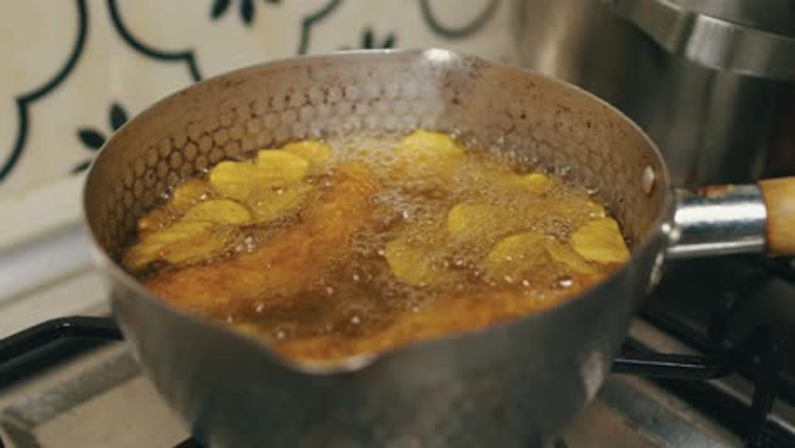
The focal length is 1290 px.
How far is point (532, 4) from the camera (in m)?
0.670
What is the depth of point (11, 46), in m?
0.515
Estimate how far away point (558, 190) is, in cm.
51.8
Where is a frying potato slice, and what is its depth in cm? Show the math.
Position in the image: (180, 245)
Edges: (124, 257), (238, 233)
Apparent span = √((238 - 124)² + (257 - 233)²) = 116 px
Actual span ≈ 4.4 cm
Distance from the camera = focal length · actual span / apparent span = 1290 · 4.4 / 116 = 48.9 cm
